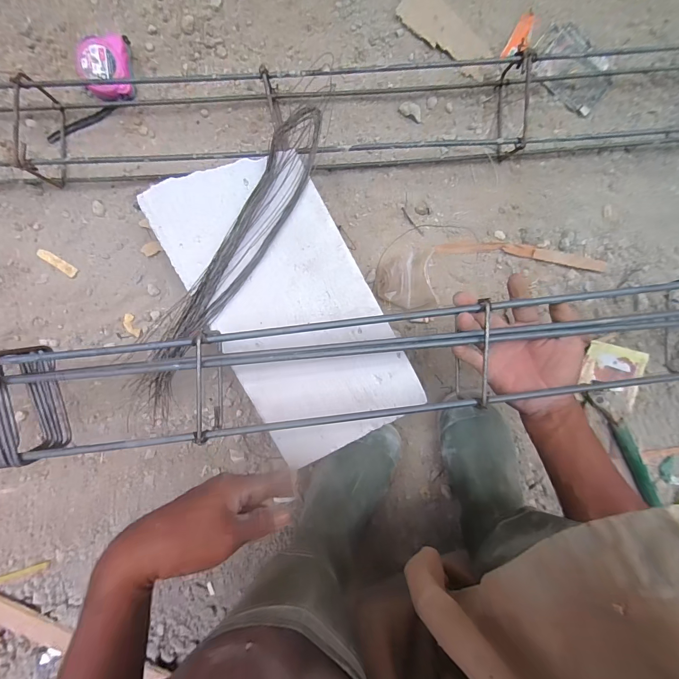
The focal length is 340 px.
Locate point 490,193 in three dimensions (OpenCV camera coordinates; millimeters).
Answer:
(220, -214, 503)

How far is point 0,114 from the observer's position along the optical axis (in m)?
0.469

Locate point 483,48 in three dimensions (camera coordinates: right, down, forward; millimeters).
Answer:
(198, -402, 475)

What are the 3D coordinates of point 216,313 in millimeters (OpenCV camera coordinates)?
(-153, -32, 429)

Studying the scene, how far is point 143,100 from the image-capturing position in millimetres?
475

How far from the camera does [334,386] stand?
436mm

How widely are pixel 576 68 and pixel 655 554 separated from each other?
24.09 inches

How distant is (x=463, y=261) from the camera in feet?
1.696

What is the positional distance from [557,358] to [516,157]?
0.312 m

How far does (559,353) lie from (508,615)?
26.3cm

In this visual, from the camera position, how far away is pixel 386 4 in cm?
46.5

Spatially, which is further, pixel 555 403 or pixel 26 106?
pixel 26 106

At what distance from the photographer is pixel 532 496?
1.768ft

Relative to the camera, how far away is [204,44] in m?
0.469

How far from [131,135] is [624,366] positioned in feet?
2.637

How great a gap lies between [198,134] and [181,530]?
1.626 ft

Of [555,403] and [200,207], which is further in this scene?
[200,207]

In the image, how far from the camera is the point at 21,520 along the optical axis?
0.527m

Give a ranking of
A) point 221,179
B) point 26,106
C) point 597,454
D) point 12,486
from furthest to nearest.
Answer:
point 12,486 > point 26,106 > point 221,179 > point 597,454

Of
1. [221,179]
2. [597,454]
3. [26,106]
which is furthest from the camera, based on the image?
[26,106]

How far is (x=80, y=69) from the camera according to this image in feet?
1.450

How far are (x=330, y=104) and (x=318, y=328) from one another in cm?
32.0
